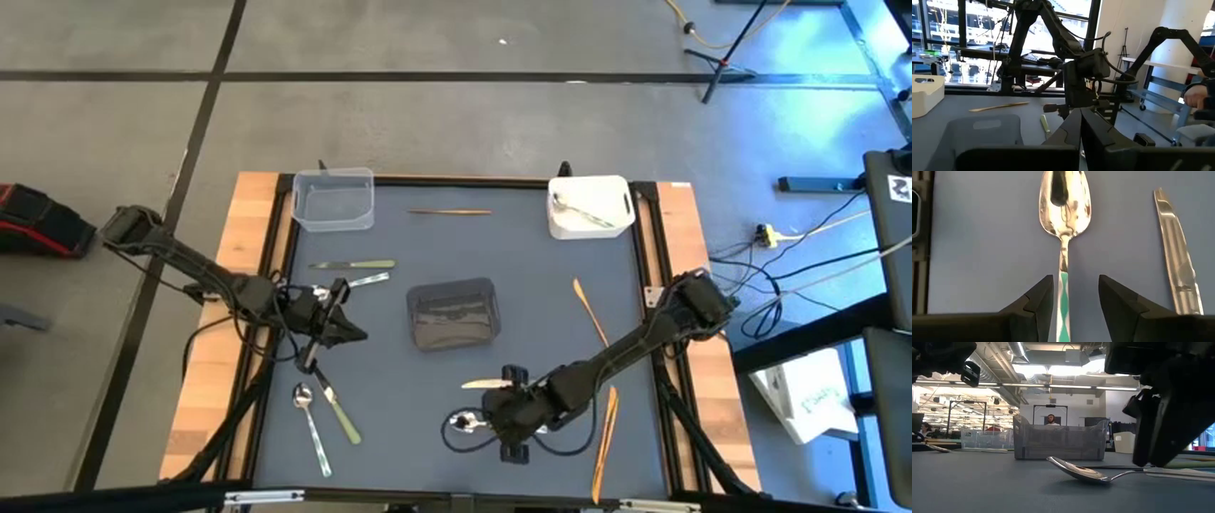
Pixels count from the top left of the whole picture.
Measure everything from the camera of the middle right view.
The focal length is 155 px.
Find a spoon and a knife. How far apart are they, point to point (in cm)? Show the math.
Spoon: at (1064, 199), depth ≈ 11.9 cm
Knife: at (1177, 252), depth ≈ 10.8 cm
Difference across the image ≈ 9.0 cm
Depth difference = 11.9 - 10.8 = 1.1 cm
Straight-line distance = √(difference across the image² + depth difference²) = √(9.0² + 1.1²) = 9.1 cm
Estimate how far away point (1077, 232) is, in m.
0.12
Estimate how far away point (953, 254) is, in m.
0.14
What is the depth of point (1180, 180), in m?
0.12
